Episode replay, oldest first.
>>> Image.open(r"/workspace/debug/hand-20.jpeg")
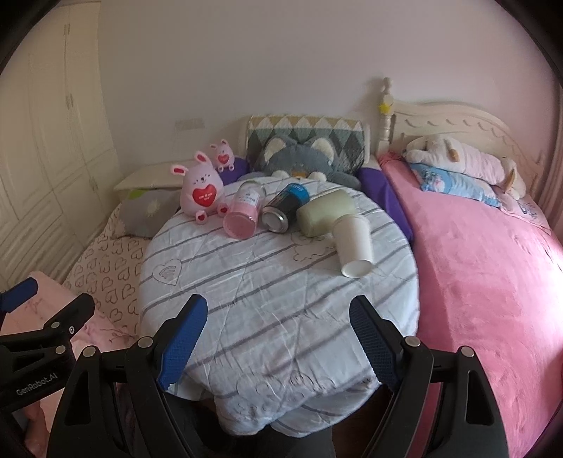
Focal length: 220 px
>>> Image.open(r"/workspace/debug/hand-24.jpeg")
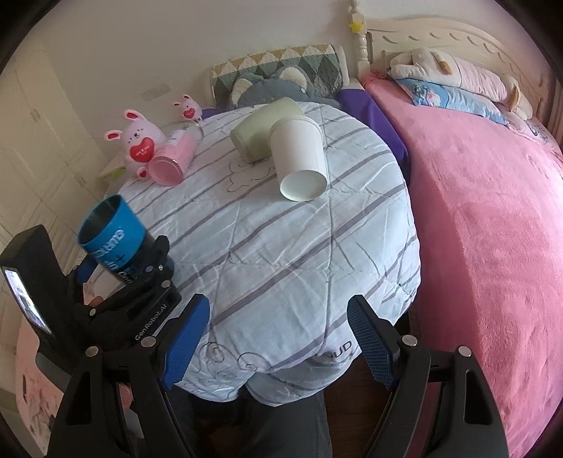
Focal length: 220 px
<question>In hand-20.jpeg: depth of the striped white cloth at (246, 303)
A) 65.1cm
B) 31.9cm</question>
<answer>B) 31.9cm</answer>
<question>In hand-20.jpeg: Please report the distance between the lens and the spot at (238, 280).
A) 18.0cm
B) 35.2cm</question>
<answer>B) 35.2cm</answer>
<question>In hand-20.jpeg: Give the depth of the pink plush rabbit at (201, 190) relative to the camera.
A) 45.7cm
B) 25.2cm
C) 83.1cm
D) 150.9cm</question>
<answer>A) 45.7cm</answer>
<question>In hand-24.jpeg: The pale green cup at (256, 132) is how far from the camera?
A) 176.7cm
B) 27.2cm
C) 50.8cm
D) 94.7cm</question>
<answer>B) 27.2cm</answer>
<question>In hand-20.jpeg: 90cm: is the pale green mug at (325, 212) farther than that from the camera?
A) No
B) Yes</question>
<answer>A) No</answer>
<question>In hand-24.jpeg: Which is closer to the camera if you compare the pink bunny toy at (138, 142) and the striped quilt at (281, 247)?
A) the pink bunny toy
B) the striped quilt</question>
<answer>B) the striped quilt</answer>
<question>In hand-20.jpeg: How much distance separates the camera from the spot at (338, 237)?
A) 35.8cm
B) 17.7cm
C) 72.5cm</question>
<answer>A) 35.8cm</answer>
